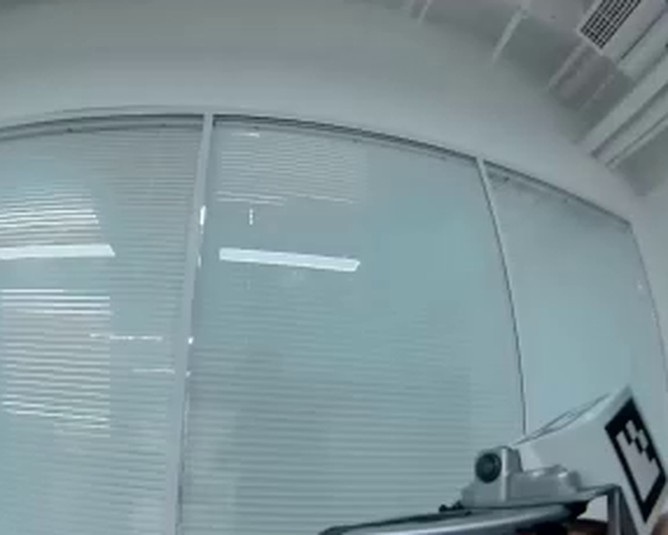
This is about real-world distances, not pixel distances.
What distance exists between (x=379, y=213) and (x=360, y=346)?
19.84 inches

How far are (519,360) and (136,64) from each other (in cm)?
193.2

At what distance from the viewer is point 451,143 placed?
162.3 centimetres

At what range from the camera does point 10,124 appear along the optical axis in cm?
110.6

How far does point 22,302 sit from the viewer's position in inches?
32.44

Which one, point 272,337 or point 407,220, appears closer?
point 272,337

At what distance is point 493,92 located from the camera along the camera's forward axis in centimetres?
200.8

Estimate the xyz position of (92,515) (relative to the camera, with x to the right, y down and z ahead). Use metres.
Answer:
(-0.612, 0.615, 0.607)

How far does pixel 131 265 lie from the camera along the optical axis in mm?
981

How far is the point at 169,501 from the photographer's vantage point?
686 mm

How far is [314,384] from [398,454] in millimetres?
323

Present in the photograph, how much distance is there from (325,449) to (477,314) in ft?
2.352

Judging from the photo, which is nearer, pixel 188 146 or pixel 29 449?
pixel 29 449

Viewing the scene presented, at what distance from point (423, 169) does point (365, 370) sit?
0.883 meters

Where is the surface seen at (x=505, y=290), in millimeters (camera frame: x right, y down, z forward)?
(642, 62, 1342)

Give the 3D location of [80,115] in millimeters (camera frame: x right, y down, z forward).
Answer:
(-933, -672, 1195)

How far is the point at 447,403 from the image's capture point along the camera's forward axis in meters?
1.058

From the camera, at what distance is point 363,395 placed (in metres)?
0.986

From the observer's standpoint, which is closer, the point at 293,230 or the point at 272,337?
the point at 272,337

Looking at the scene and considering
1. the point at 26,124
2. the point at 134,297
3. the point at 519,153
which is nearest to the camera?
the point at 134,297

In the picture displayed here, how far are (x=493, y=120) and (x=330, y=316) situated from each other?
144.8 centimetres

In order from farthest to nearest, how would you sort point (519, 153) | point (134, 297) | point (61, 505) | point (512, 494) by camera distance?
point (519, 153) → point (134, 297) → point (61, 505) → point (512, 494)

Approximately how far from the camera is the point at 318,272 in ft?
3.730
